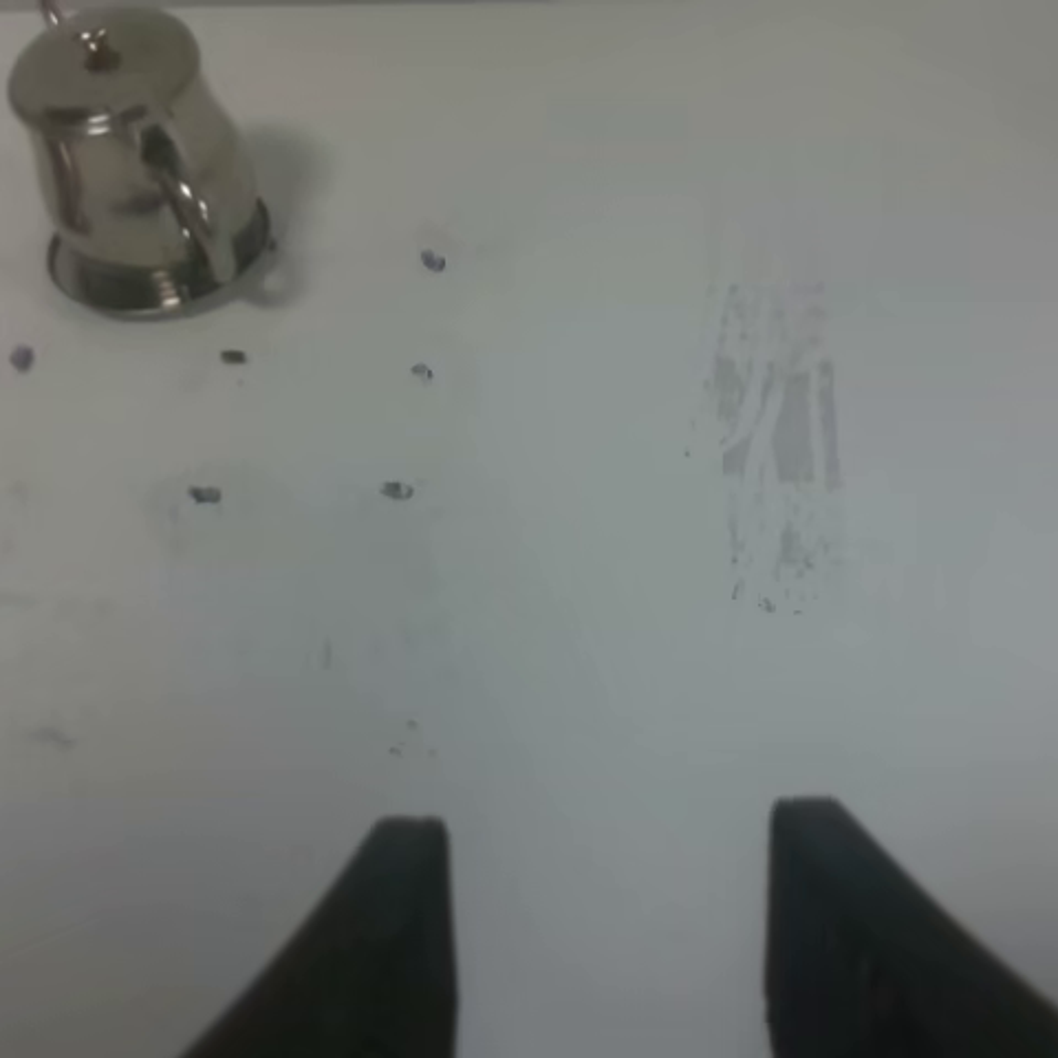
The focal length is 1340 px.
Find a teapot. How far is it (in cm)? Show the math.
Location: (126, 179)
Edge pixels: (39, 174), (234, 129)
Size in the image = sqrt((234 - 39)**2 + (174 - 129)**2) = 200 px
Real size ~ 7.7 cm
Distance = focal length * real size / size in the image = 1340 * 7.7 / 200 = 51.6 cm
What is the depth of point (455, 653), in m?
0.440
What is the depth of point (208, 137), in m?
0.531
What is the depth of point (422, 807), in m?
0.406
